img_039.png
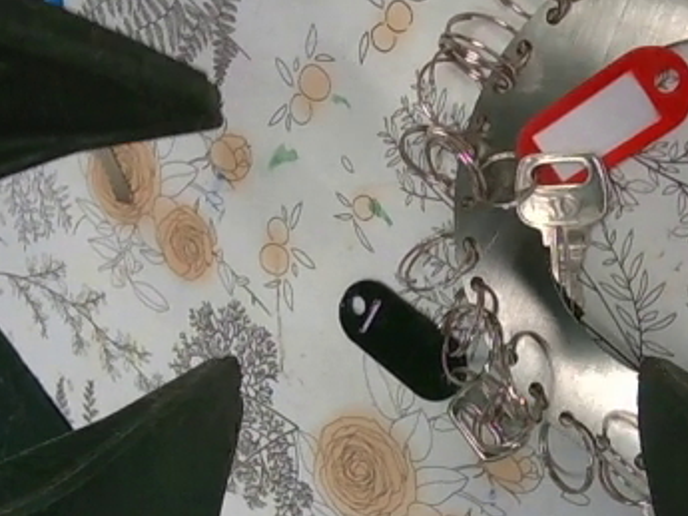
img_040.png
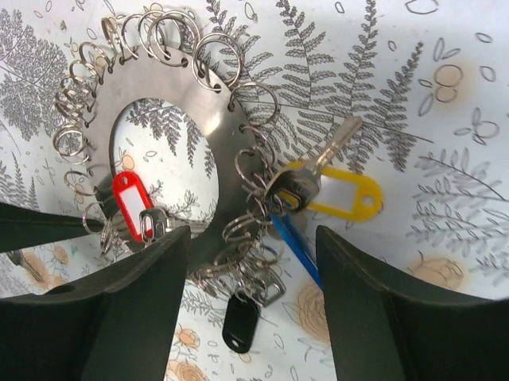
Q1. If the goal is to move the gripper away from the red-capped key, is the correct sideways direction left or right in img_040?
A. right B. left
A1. A.

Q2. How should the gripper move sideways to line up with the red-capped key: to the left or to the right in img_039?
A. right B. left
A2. A.

